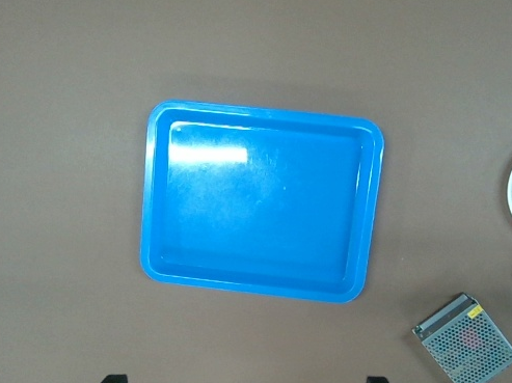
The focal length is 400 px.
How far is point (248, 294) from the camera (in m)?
0.63
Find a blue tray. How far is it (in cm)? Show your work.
Location: (261, 195)
Opposite edges: (144, 188), (374, 213)
Size in pixels = sqrt((374 - 144)^2 + (213 - 188)^2) = 231 px
Real size: about 33.3 cm
Depth = focal length * real size / size in pixels = 400 * 33.3 / 231 = 57.7 cm
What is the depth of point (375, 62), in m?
0.57
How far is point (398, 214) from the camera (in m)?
0.60
